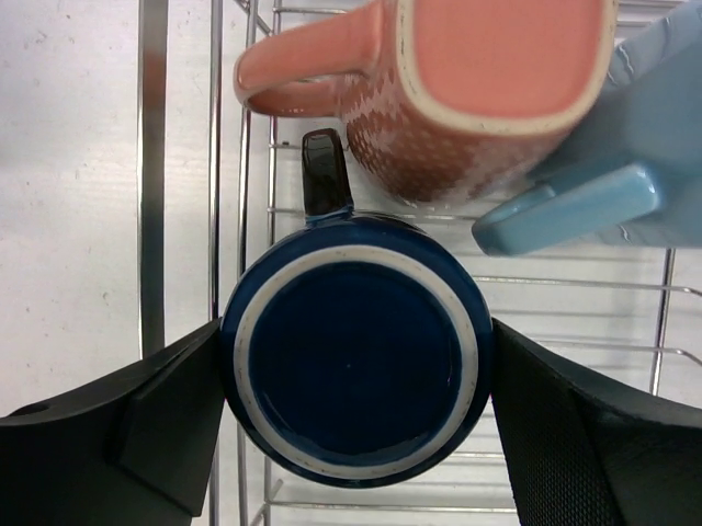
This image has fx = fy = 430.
Question: Would you say the upside-down dark blue cup at [357, 367] is wider than 6.1 in?
Options: No | Yes
Answer: No

Question: For this image, determine the depth of the upside-down dark blue cup at [357, 367].
Options: 10.1 in | 3.3 in | 6.9 in | 4.8 in
Answer: 4.8 in

Question: Is the light blue mug at [631, 164] or is the salmon-pink mug at [483, 88] the farther one from the camera?
Options: the salmon-pink mug | the light blue mug
Answer: the light blue mug

